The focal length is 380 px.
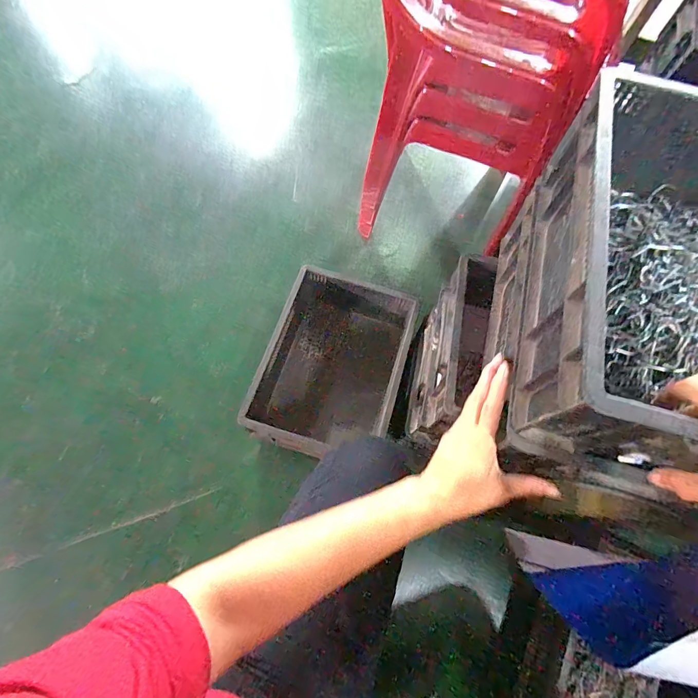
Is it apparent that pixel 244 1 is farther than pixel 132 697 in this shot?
Yes

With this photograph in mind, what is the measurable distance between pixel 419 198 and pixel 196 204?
57.5cm

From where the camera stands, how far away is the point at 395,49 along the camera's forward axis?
2.004 ft

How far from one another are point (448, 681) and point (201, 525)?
514mm

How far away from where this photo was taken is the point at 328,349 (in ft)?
2.695

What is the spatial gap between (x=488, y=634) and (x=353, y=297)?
2.222 feet

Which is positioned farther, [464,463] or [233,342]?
[233,342]

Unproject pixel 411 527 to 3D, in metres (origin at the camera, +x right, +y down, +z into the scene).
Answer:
(0.058, 0.164, 0.354)

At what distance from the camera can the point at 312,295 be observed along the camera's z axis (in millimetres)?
805

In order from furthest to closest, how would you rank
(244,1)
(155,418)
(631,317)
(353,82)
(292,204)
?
(244,1), (353,82), (292,204), (155,418), (631,317)

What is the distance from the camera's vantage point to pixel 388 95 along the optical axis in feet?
2.194

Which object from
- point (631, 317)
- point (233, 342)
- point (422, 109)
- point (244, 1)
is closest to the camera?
point (631, 317)

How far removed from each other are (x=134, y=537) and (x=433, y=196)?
1033 mm

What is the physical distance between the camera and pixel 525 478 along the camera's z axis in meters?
0.365

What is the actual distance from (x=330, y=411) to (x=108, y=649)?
60.1 cm

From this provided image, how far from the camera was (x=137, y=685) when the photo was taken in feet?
0.654

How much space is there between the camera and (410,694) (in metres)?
0.670

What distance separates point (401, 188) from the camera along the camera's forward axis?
1.045 meters

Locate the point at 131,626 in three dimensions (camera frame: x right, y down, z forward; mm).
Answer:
(-130, 166, 229)

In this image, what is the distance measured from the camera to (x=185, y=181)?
101.4 cm

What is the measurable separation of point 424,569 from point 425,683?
17.3 cm

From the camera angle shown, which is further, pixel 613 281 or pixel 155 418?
pixel 155 418

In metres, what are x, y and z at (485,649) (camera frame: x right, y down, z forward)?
(0.241, 0.531, 0.678)
